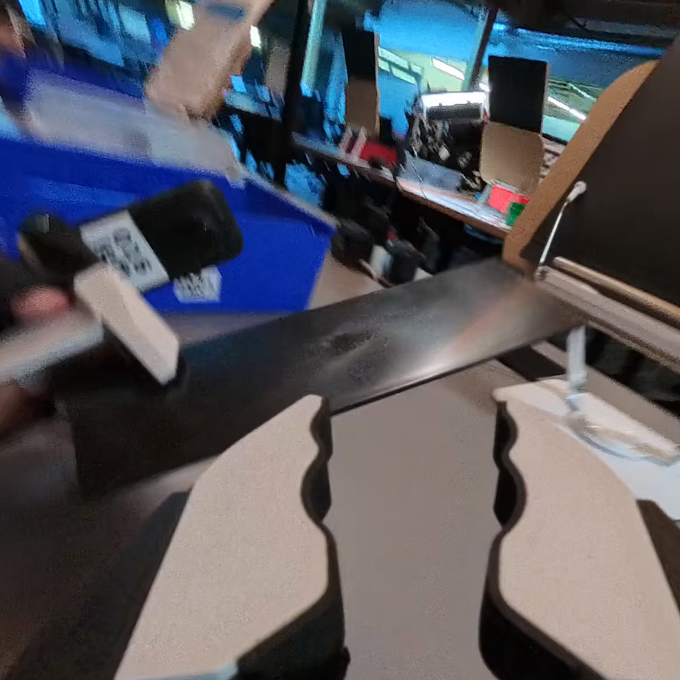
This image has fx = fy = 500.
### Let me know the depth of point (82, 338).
19.7 centimeters

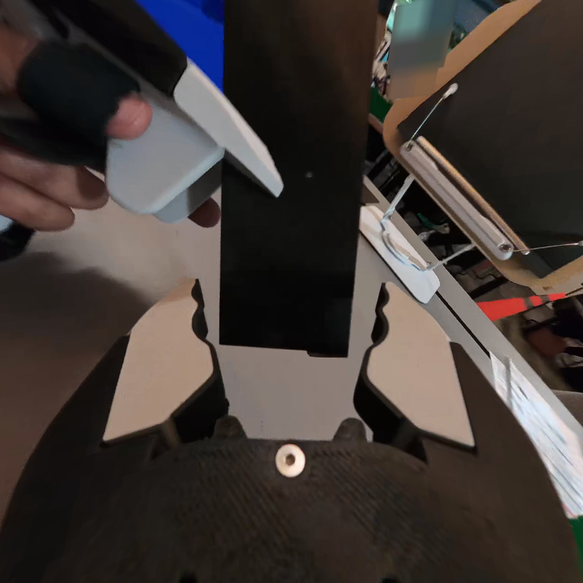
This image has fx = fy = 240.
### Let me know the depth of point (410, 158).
35.8 centimeters

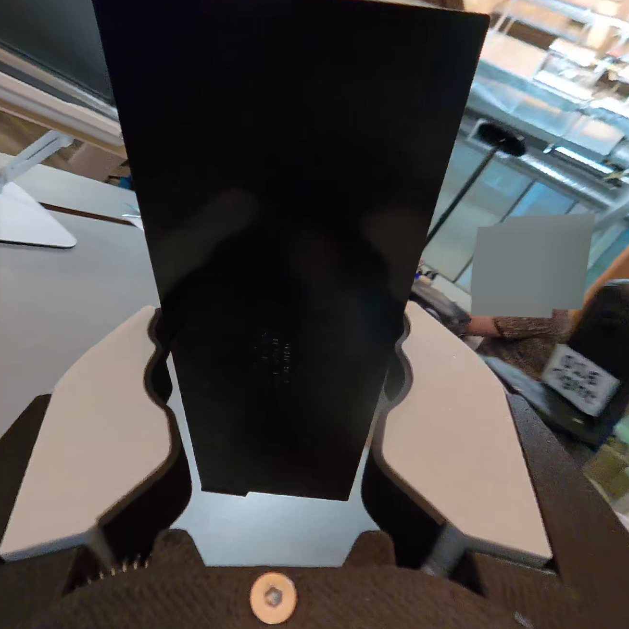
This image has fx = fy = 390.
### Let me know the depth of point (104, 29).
7.1 centimeters

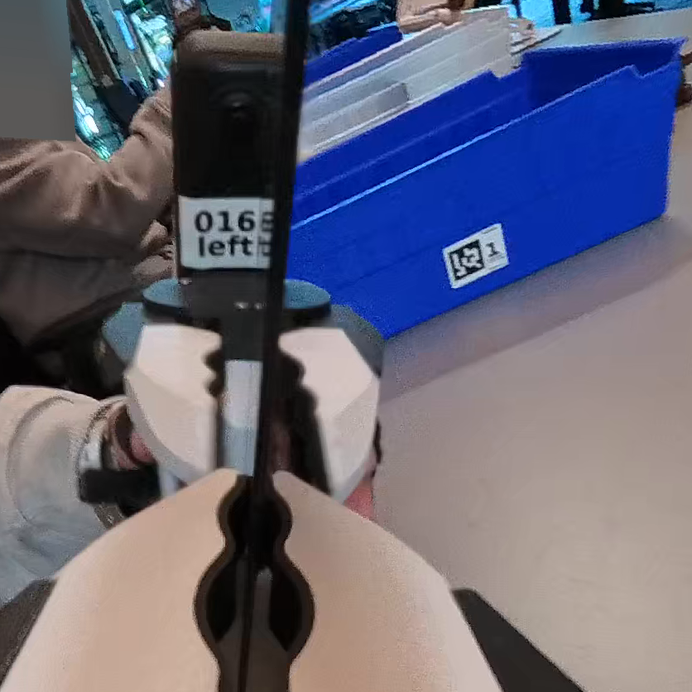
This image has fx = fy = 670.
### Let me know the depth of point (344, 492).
15.6 centimeters

